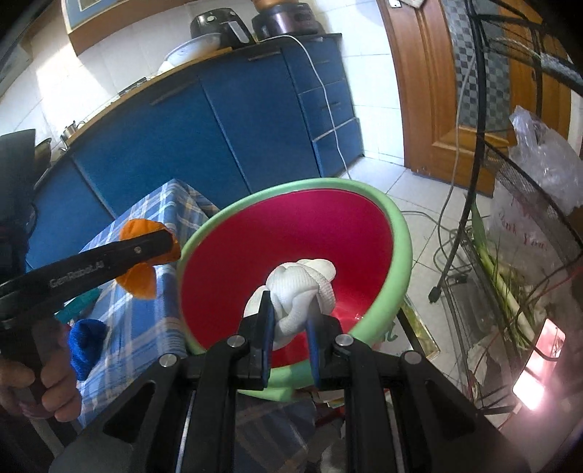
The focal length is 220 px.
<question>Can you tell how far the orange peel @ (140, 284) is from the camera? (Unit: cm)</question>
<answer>15 cm</answer>
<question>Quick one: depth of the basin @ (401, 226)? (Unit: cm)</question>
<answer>16 cm</answer>
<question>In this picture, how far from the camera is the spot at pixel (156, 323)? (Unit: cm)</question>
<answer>16 cm</answer>
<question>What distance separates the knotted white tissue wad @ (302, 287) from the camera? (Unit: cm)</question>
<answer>10 cm</answer>
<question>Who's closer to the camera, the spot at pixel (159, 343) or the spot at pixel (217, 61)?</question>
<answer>The spot at pixel (159, 343)</answer>
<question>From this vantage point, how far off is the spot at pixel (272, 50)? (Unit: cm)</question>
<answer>64 cm</answer>
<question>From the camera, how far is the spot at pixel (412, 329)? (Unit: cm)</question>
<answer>32 cm</answer>
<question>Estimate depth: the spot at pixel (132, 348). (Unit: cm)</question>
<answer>15 cm</answer>
